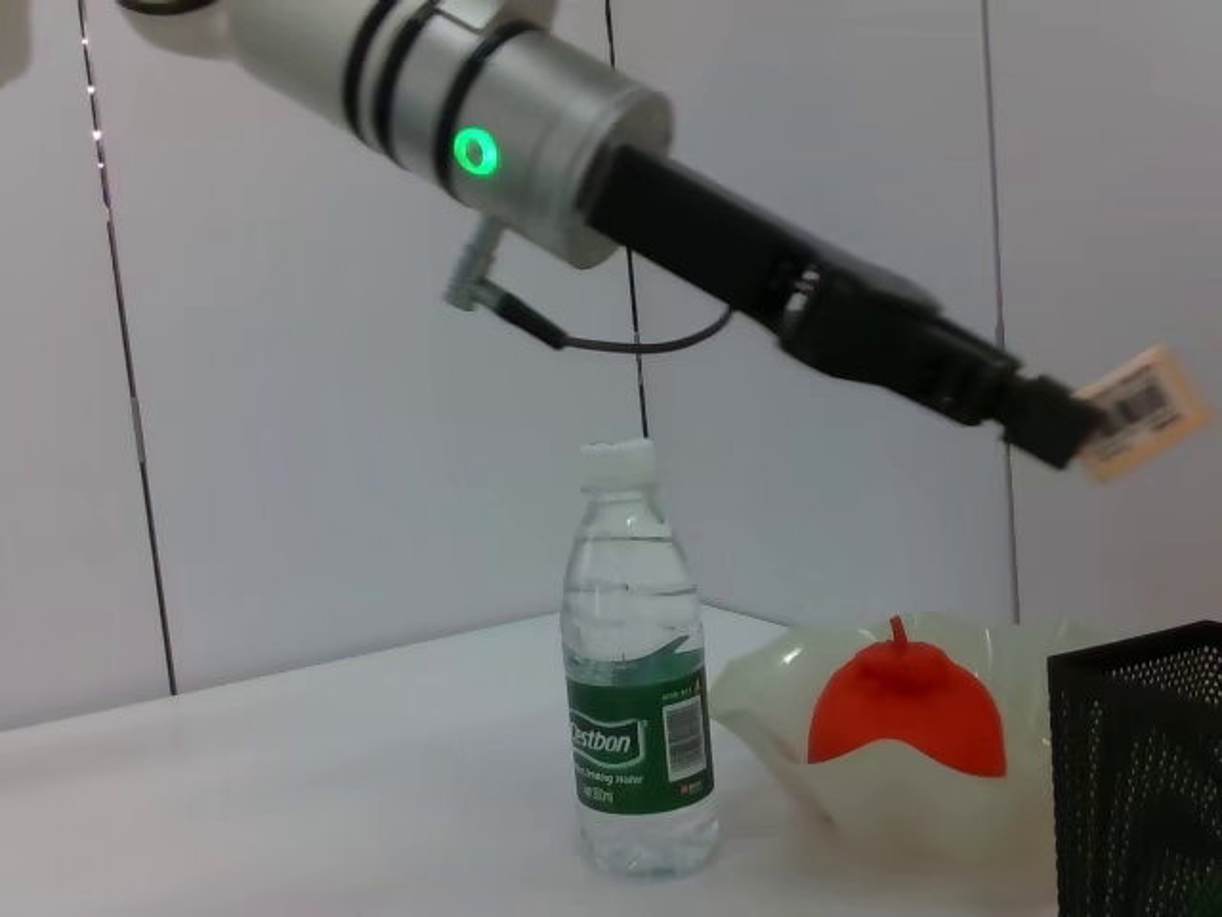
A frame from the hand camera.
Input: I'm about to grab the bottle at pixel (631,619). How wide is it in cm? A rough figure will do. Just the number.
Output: 6
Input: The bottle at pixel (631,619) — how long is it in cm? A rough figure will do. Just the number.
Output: 18
